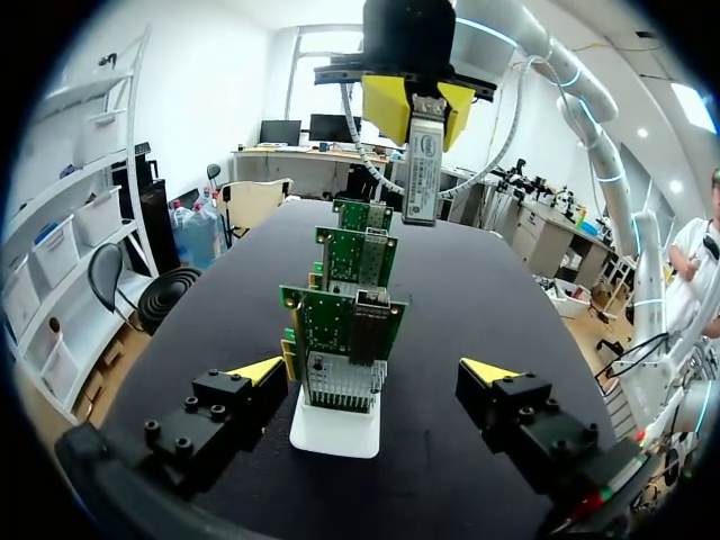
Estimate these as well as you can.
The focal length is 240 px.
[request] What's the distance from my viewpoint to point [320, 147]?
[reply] It's roughly 2.32 m from the lens.
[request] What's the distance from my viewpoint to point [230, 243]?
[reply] It's roughly 1.39 m from the lens.
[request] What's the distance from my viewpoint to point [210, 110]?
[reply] It's roughly 1.57 m from the lens.
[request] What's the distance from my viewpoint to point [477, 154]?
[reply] It's roughly 2.49 m from the lens.
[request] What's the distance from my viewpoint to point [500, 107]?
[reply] It's roughly 2.09 m from the lens.
